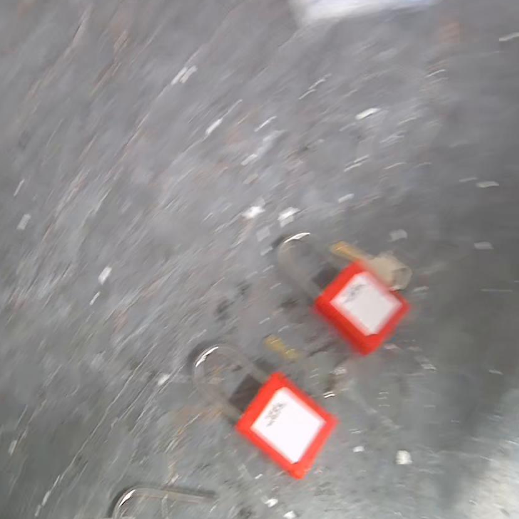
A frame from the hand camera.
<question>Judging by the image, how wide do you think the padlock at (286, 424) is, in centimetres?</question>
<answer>4.0 cm</answer>
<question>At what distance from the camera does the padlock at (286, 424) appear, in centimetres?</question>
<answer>23.8 cm</answer>
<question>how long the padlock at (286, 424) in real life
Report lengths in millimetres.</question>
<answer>90 mm</answer>
